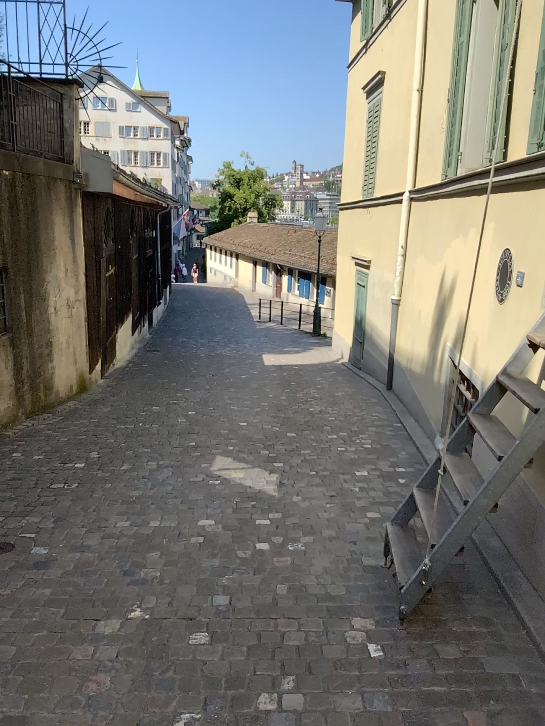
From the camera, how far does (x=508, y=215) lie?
3859mm

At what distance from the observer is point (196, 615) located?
8.83 ft

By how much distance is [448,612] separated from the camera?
8.89 ft

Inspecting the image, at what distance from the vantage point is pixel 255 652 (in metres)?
2.42

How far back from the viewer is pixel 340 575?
3.08m

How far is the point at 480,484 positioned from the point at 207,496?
2.23 metres

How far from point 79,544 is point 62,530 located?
10.7 inches

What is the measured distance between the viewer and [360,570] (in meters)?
3.13

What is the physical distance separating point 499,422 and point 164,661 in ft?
6.74

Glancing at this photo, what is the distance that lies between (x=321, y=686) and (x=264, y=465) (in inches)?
109

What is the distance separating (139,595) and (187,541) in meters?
0.64

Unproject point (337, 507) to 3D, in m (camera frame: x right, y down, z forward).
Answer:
(0.43, 0.98, 4.02)

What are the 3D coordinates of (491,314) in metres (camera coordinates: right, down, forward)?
(1.40, -0.30, 3.89)

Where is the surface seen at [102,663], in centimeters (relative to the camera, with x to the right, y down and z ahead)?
(-66, 117, 234)

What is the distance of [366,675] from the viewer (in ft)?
7.48

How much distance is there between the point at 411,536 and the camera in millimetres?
3104

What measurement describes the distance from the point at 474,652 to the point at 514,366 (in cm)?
124

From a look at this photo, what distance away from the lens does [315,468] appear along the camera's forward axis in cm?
487
